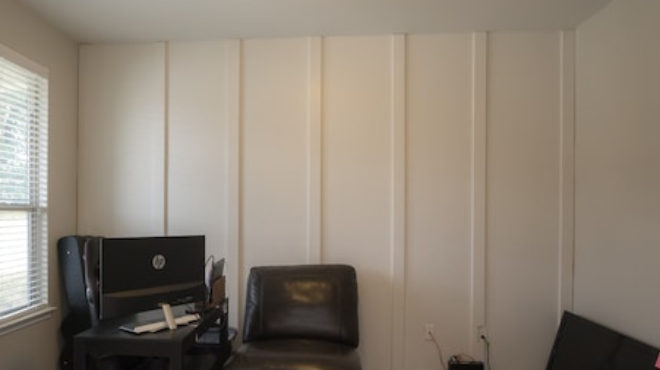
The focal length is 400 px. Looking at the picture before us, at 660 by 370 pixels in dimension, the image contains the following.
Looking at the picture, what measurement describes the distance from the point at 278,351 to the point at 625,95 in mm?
2762

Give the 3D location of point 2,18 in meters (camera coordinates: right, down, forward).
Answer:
(-2.10, -1.07, 2.36)

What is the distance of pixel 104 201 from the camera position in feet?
10.4

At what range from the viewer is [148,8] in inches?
105

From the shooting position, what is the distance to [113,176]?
126 inches

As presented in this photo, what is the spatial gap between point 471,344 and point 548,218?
114 centimetres

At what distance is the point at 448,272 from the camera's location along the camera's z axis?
3.24m

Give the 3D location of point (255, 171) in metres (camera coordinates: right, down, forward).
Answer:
(-0.63, -0.11, 3.22)

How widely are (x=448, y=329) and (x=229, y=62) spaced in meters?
2.78

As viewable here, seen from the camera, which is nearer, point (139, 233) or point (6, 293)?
point (6, 293)

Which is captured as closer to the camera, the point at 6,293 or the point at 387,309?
the point at 6,293

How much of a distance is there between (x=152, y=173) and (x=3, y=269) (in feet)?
4.08

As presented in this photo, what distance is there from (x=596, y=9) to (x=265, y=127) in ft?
8.14

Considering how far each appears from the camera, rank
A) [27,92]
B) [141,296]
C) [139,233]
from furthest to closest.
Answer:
[139,233], [27,92], [141,296]

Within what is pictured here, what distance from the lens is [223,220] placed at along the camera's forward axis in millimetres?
3188

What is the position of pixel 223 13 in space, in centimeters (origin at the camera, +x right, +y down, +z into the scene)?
(-78, -122, 281)

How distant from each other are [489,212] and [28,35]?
3.65m

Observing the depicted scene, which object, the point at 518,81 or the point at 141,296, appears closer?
the point at 141,296

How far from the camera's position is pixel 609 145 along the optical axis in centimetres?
291

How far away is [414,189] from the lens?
3.26m

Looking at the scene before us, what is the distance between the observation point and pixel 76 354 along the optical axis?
1.80 metres

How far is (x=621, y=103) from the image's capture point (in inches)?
111

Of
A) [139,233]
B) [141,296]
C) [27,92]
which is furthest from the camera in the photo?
[139,233]
